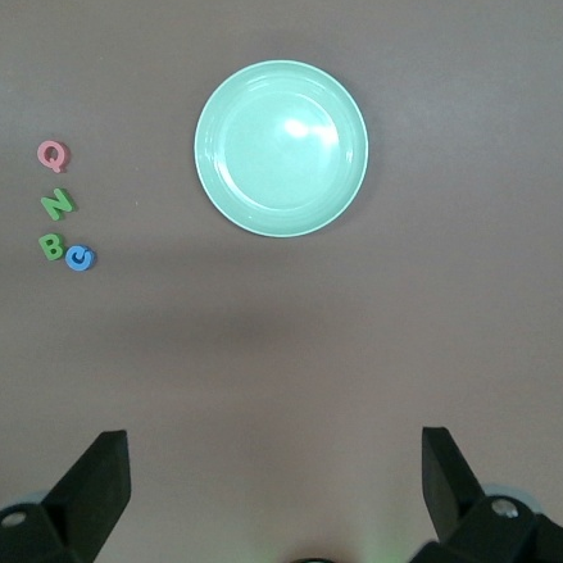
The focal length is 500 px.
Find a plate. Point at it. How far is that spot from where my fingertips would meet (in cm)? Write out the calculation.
Where the fingertips would meet: pixel (275, 438), depth ≈ 16.4 cm
Plate: pixel (281, 140), depth ≈ 58.5 cm
Forward = object depth - fingertip depth = 58.5 - 16.4 = 42.1 cm
Right of the fingertips ≈ -2.1 cm
Down from the fingertips ≈ -19.7 cm
Straight-line distance = √(forward² + right² + down²) = √(42.1² + (-2.1)² + (-19.7)²) = 46.5 cm
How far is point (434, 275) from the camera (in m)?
0.61
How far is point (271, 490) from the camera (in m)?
0.67
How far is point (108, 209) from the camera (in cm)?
60.9
